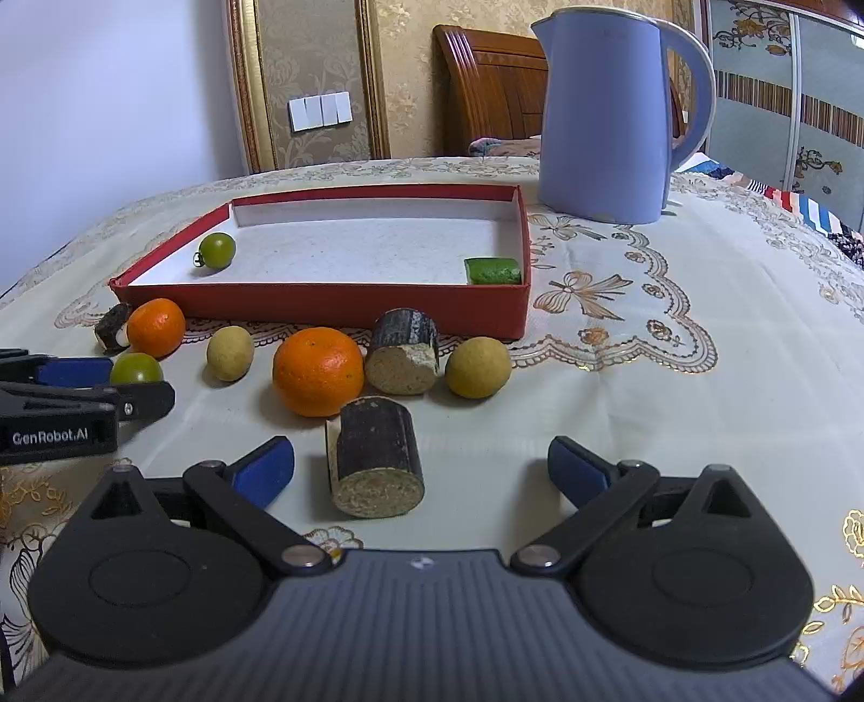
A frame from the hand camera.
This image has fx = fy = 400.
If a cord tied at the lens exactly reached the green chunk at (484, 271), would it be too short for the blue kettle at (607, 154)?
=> yes
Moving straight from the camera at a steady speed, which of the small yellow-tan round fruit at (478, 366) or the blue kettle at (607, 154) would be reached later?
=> the blue kettle
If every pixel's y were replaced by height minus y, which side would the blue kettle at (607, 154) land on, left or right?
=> right
